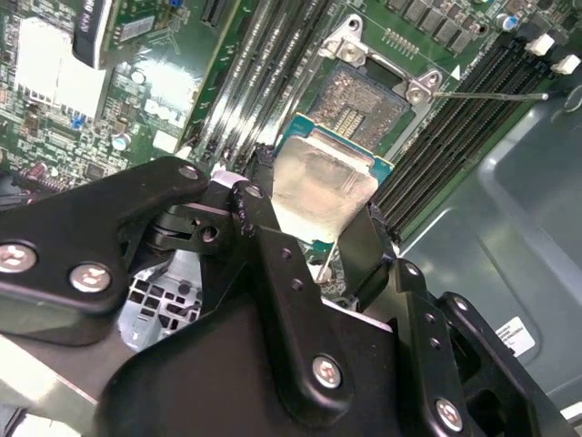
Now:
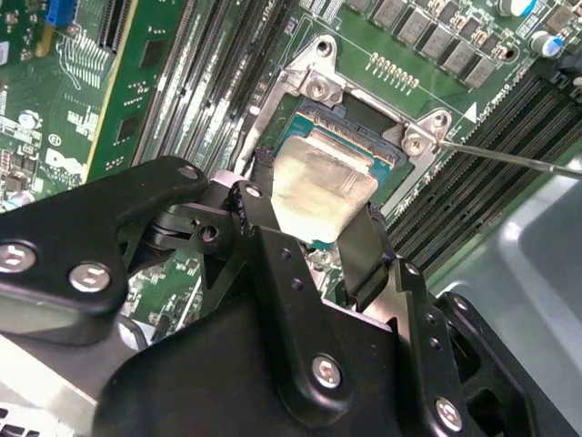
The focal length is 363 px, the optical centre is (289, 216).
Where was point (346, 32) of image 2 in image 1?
[369, 13]
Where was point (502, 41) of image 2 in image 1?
[476, 20]
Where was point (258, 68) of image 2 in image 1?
[308, 39]
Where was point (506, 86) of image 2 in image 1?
[480, 53]
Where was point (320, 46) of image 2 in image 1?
[351, 24]
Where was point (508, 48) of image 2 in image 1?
[481, 25]
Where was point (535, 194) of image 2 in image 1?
[505, 136]
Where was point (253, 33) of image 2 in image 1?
[305, 14]
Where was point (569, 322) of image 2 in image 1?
[523, 216]
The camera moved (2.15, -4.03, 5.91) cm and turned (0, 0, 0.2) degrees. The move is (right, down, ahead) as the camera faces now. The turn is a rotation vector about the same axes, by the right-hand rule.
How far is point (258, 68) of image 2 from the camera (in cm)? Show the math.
Match in image 1: (308, 39)
Lens distortion: small
With the camera's turn undone = (308, 39) rotated by (0, 0, -0.2) degrees = (307, 39)
Shift in x = 307 - 258 = 49 px
Pixels from centre = 307 - 289 = 18 px
Depth = (focal length · move right - pixels from centre · move ahead) / shift = (363 · 2.15 - 18 · 5.91) / 49 = (780.45 - 106.38) / 49 = 674.07 / 49 = 13.8 cm
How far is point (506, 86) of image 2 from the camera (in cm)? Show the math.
Match in image 1: (480, 53)
Lens distortion: small
With the camera's turn undone = (480, 53) rotated by (0, 0, -0.2) degrees = (479, 52)
Shift in y = 52 - 86 = -34 px
Pixels from centre = 52 - 216 = -164 px
Depth = (focal length · move down - pixels from centre · move ahead) / shift = (363 · (-4.03) - (-164) · 5.91) / (-34) = (-1462.89 - (-969.24)) / (-34) = -493.65 / (-34) = 14.5 cm
